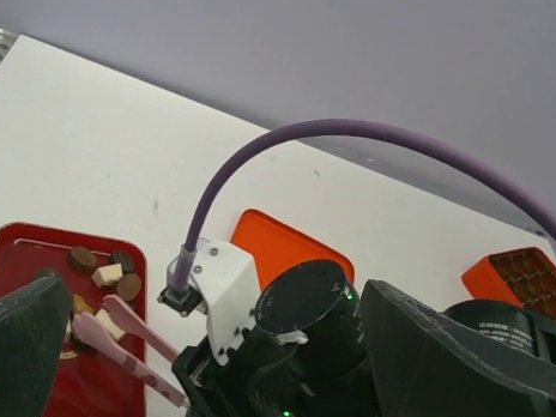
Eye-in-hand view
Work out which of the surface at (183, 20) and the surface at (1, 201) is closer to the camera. the surface at (1, 201)
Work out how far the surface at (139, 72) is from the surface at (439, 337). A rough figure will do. 84 centimetres
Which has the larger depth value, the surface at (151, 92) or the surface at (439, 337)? the surface at (151, 92)
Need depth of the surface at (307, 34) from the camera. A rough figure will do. 83 centimetres
